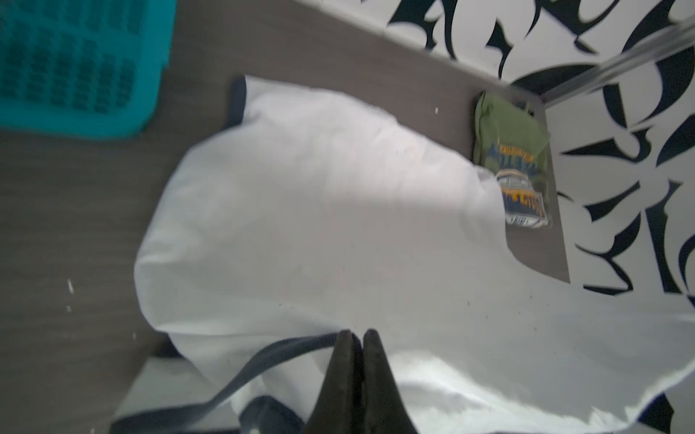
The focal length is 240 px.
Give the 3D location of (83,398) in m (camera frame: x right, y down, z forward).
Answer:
(-0.232, 0.153, 0.211)

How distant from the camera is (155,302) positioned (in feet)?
0.68

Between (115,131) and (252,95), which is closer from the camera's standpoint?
(115,131)

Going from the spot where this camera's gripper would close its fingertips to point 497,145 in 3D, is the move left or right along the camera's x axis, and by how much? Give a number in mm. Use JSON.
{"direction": "right", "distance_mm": 287}

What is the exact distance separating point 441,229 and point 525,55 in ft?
1.52

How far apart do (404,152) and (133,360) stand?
391 mm

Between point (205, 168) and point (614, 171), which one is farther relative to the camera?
point (614, 171)

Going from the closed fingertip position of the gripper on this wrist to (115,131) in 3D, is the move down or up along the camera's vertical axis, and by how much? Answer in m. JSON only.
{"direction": "up", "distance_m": 0.102}

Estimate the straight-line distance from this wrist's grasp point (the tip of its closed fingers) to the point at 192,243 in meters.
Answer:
0.20

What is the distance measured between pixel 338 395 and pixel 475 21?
60.1cm

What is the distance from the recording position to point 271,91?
314 mm

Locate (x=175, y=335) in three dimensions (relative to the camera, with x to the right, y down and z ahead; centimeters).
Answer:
(-15.4, 10.3, 21.4)

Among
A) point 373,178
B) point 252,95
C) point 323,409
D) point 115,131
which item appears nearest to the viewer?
point 323,409

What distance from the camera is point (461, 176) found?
0.41 metres

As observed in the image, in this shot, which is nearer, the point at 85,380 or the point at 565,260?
the point at 85,380

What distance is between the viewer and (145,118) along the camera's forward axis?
0.17 metres

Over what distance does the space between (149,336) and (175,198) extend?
0.424ft

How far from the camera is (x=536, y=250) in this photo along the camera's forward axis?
21.71 inches

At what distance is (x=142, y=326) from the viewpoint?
0.23 metres

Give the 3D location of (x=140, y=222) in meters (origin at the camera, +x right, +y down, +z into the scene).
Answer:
(-0.213, 0.011, 0.246)

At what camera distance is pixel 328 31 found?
0.39 m

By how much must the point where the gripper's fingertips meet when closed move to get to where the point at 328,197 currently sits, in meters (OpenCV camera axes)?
(-0.029, -0.068, 0.223)

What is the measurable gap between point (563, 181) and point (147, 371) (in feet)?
2.97

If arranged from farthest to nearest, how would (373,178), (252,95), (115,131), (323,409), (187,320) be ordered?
1. (373,178)
2. (252,95)
3. (187,320)
4. (115,131)
5. (323,409)

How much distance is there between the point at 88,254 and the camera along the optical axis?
0.23 meters

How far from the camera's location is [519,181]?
49.5 cm

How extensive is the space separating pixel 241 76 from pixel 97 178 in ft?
0.61
